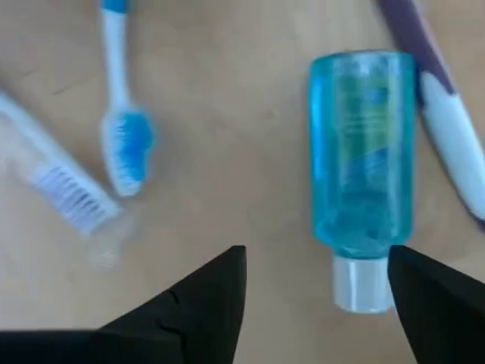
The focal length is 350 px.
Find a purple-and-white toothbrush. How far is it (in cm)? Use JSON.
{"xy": [457, 130], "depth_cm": 12.8}
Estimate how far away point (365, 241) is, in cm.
12.1
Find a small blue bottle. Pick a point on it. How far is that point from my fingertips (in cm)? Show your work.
Where the fingertips would meet: pixel (318, 258), depth ~ 10.9 cm
Small blue bottle: pixel (362, 164), depth ~ 11.7 cm
Ahead = object depth - fingertip depth = 11.7 - 10.9 = 0.8 cm
Right of the fingertips ~ 1.5 cm
Down from the fingertips ~ -3.0 cm
Straight-line distance = sqrt(ahead**2 + right**2 + down**2) = sqrt(0.8**2 + 1.5**2 + (-3.0)**2) = 3.4 cm
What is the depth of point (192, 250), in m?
0.14
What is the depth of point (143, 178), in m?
0.12
